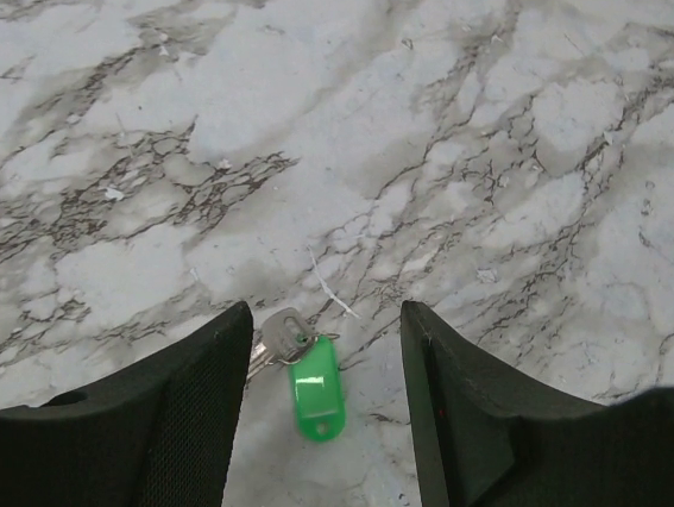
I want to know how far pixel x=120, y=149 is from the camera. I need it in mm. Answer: Approx. 237 millimetres.
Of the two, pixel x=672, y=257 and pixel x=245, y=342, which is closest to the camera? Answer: Pixel x=245, y=342.
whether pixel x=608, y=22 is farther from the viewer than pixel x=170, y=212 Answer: Yes.
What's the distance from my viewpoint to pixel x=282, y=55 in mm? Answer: Approx. 263 millimetres.
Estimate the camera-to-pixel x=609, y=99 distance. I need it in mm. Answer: Approx. 282 millimetres.
